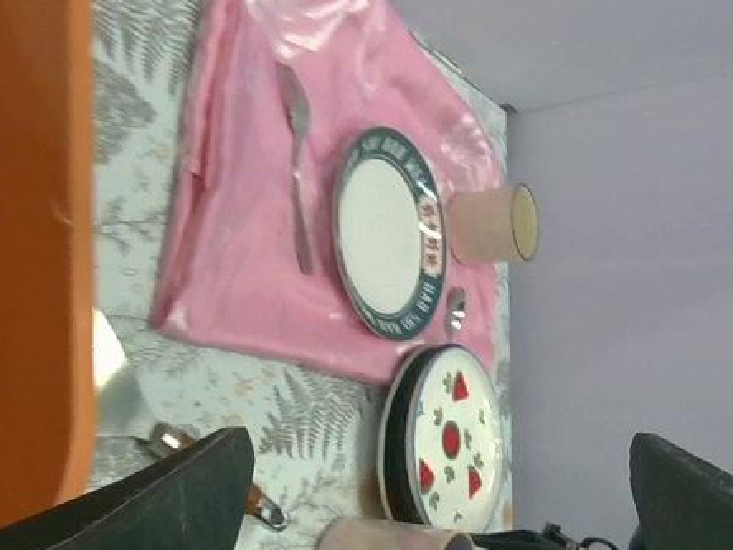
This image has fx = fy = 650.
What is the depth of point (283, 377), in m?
0.509
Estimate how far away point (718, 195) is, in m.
0.856
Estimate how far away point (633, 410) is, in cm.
91.1
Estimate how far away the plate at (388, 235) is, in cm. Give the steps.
True size ≈ 19.9 cm
Edges: (378, 127), (400, 341)
Size in pixels = √((400 − 378)² + (341 − 127)²) = 215 px
Distance from the camera = focal length × true size ÷ size in pixels = 650 × 19.9 ÷ 215 = 60.2 cm
